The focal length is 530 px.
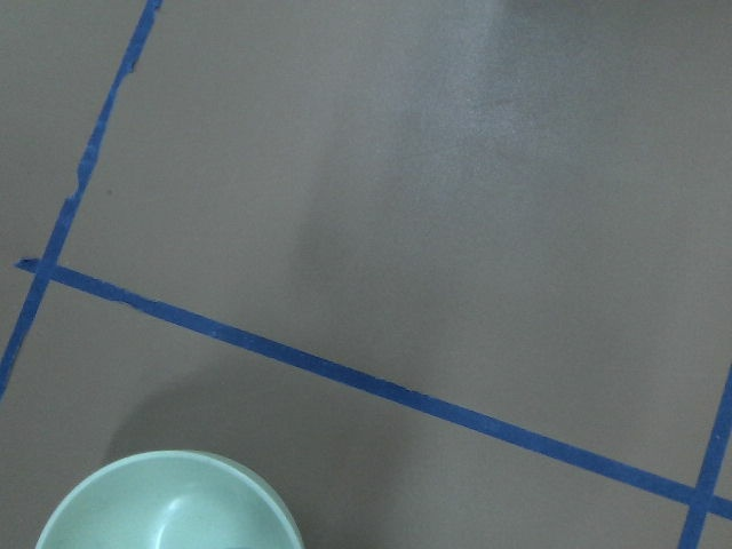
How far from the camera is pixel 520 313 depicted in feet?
1.00

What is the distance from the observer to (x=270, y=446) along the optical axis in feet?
0.99

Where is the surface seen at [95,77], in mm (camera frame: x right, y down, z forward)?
(-170, -122, 330)

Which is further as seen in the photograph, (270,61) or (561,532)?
(270,61)

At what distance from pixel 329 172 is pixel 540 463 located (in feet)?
0.68

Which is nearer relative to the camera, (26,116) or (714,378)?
(714,378)

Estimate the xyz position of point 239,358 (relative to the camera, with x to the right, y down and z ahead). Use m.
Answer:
(-0.074, 0.050, 0.308)

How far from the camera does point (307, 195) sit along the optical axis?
0.32m

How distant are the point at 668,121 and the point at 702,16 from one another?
71 mm

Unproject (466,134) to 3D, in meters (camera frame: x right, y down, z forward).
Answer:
(0.059, -0.083, 0.316)

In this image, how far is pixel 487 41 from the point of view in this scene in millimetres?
321

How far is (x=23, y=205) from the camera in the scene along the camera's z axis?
0.32 meters

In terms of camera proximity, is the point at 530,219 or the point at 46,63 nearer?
the point at 530,219

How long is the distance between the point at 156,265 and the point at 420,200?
0.532 ft

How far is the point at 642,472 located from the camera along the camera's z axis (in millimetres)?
292

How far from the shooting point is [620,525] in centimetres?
29.0

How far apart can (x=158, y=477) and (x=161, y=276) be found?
11.3 cm

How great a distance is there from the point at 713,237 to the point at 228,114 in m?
0.29

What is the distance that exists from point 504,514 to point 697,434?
11.6cm

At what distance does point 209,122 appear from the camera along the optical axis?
12.74 inches

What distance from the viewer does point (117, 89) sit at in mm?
329
